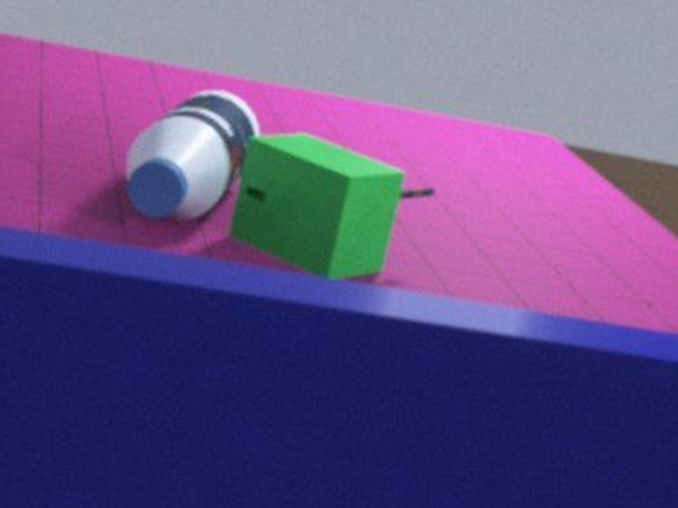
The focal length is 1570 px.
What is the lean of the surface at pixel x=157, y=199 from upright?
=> 0 deg
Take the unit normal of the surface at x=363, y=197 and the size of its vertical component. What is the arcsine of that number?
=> 0 deg
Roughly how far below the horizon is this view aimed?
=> 16 deg
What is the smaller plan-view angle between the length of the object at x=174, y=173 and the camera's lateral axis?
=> 83 deg
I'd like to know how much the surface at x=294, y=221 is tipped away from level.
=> 90 deg
